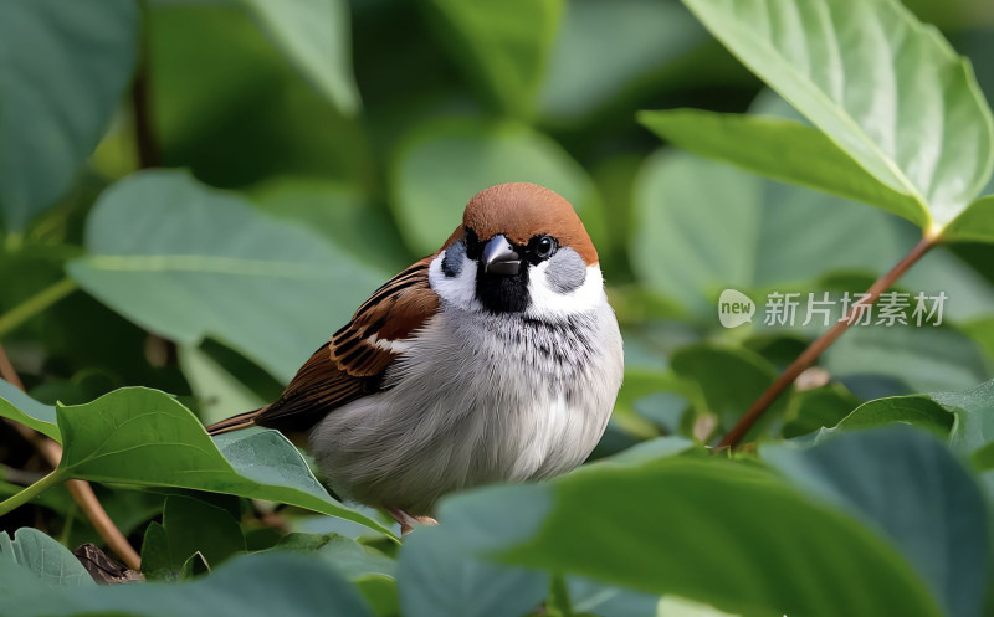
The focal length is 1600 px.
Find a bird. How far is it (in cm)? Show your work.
Location: (465, 365)
Edges: (319, 473), (599, 261)
Apparent span = sqrt((599 - 319)**2 + (473 - 261)**2) = 351 px
Physical span ~ 8.5 cm
Distance = focal length * physical span / apparent span = 1600 * 8.5 / 351 = 38.7 cm
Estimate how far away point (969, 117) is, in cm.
34.3
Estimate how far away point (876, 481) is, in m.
0.231
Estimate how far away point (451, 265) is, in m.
0.401
